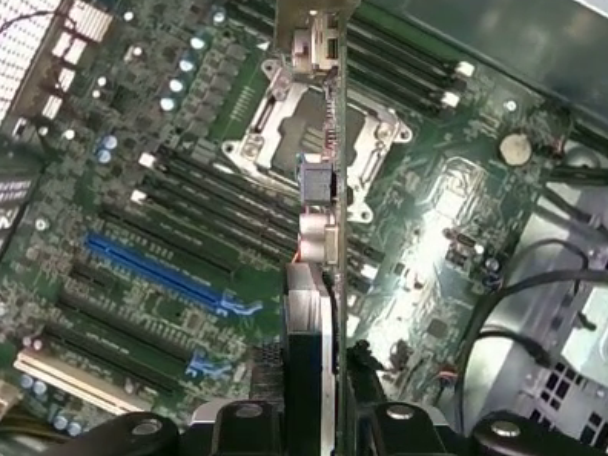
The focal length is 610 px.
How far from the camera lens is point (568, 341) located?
1.030ft

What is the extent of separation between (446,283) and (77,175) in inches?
9.38

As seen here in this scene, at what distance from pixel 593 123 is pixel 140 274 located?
302mm

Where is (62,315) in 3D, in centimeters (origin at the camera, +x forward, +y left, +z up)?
(37.2, 14.9, -5.4)

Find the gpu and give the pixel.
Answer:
[317, 189]

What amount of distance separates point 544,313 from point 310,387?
31.4 centimetres

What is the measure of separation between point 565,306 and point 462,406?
9.2 cm

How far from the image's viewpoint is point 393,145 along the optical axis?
1.232 ft

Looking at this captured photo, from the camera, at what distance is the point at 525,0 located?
0.254 metres

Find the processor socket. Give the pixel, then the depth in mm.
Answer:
(255, 135), 364 mm

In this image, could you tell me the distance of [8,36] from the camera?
278mm

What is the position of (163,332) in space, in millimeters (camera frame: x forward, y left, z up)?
(377, 87, -64)

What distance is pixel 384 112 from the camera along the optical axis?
371mm

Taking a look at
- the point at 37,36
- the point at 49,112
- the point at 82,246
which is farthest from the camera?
the point at 82,246

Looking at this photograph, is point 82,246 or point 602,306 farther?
point 82,246

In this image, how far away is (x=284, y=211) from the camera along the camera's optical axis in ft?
1.223

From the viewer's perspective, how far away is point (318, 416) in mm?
135

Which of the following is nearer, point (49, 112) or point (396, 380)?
point (49, 112)

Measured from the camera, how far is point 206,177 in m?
0.367
